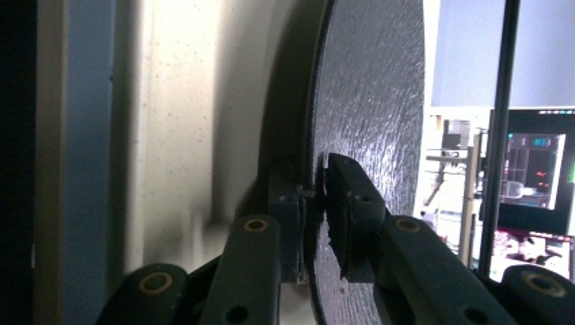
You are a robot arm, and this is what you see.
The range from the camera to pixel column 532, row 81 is 63.5 cm.
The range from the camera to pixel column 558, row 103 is 62.0 cm.
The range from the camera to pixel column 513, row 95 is 65.5 cm.
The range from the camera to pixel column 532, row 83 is 63.6 cm.
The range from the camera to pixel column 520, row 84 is 64.7 cm.
